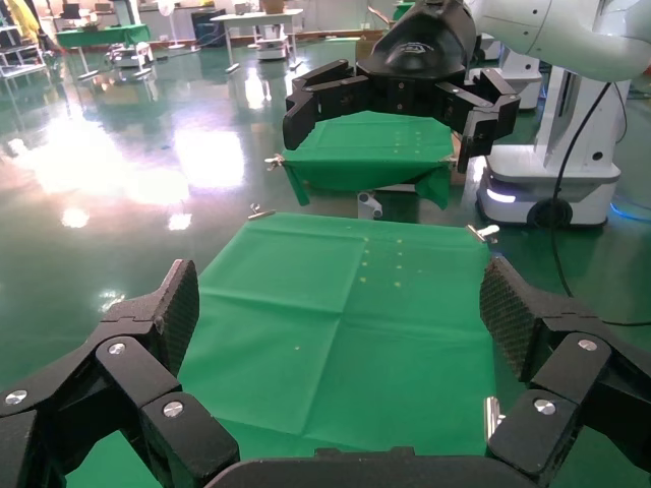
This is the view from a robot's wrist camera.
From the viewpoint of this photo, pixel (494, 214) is 1.78 m away.
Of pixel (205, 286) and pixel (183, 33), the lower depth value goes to pixel (205, 286).
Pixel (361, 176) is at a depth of 1.33 m.
